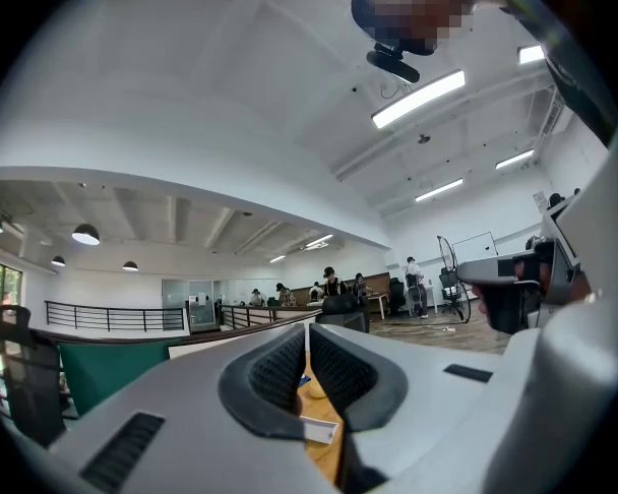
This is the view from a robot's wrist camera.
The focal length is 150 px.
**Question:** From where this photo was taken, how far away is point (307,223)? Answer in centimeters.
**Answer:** 200.8

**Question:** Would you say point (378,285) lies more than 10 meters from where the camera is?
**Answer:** No

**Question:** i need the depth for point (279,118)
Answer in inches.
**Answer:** 71.6

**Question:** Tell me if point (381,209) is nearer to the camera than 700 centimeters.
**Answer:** Yes

